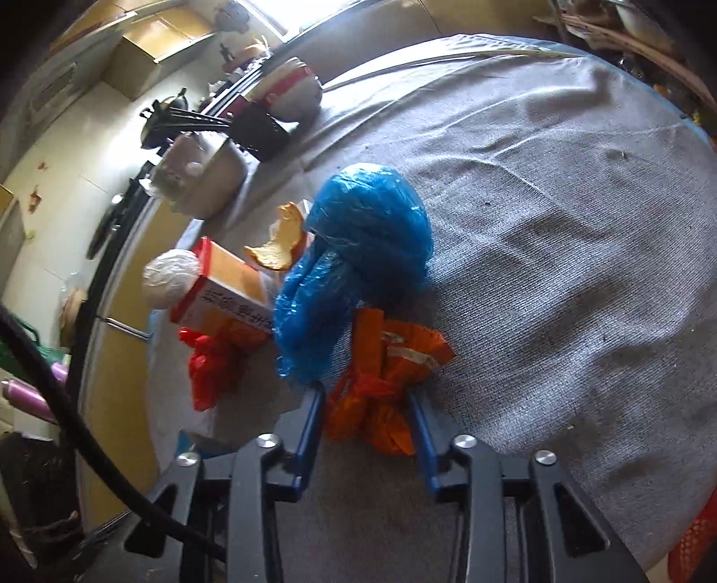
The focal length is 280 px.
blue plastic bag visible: Y
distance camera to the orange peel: 7.7 inches
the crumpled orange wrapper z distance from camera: 4.7 inches
